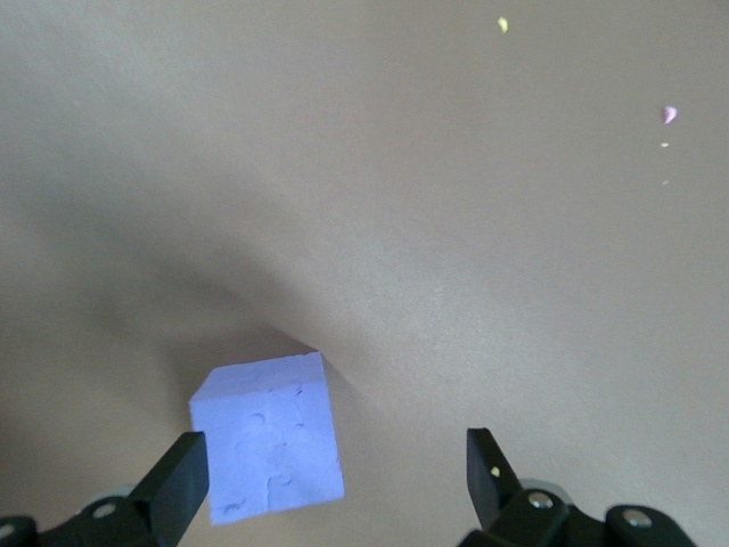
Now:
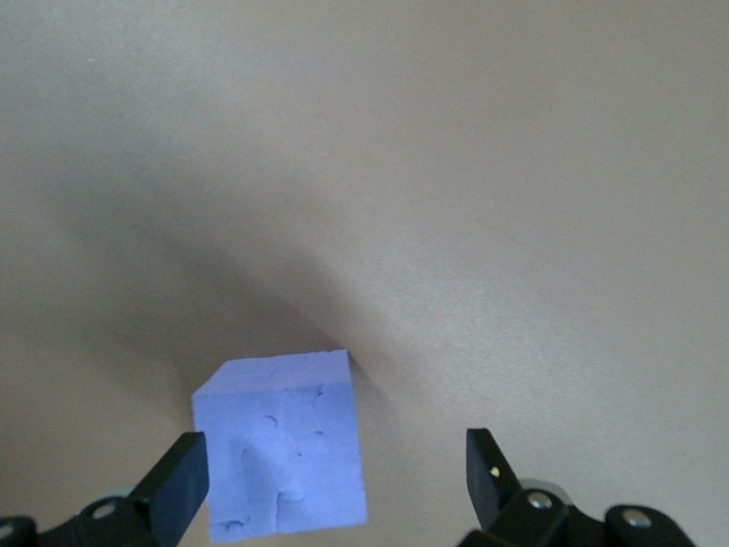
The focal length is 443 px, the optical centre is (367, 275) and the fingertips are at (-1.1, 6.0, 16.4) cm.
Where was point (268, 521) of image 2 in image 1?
[260, 502]
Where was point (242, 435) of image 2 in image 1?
[235, 431]
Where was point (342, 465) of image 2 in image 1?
[321, 451]
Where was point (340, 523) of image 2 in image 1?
[321, 499]
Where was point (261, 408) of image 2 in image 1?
[250, 407]
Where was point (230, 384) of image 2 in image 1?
[221, 388]
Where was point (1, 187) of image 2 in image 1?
out of view
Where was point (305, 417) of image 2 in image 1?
[288, 413]
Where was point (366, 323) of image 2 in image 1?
[341, 323]
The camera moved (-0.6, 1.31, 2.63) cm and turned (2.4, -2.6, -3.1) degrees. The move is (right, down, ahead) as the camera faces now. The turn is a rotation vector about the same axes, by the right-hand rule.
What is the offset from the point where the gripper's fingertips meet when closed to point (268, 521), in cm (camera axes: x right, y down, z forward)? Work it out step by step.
Same point in image 1: (260, 502)
Lens distortion: small
Without the rotation = (260, 502) rotated by (-2.4, 2.6, 3.1) degrees = (266, 518)
Parallax in y = 518 - 521 = -3 px, too small to triangulate
Depth ~ 17.6 cm
Right of the camera = (x - centre x) * depth / focal length = (268 - 367) * 17.6 / 443 = -3.9 cm
Down from the camera = (y - centre y) * depth / focal length = (521 - 275) * 17.6 / 443 = 9.8 cm
Offset = (right, down, depth) - fingertips = (-3.9, 9.8, 17.6) - (-1.1, 6.0, 16.4) = (-2.8, 3.8, 1.2) cm
Between the fingers? no
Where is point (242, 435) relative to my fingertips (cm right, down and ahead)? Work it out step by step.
Same point in image 1: (235, 431)
Lens distortion: small
Without the rotation = (235, 431) rotated by (-2.4, 2.6, 3.1) degrees = (246, 443)
Parallax in y = 443 - 435 = 8 px, too small to triangulate
Depth ~ 17.4 cm
Right of the camera = (x - centre x) * depth / focal length = (242 - 367) * 17.4 / 443 = -4.9 cm
Down from the camera = (y - centre y) * depth / focal length = (435 - 275) * 17.4 / 443 = 6.3 cm
Offset = (right, down, depth) - fingertips = (-4.9, 6.3, 17.4) - (-1.1, 6.0, 16.4) = (-3.8, 0.3, 1.0) cm
Between the fingers? maybe
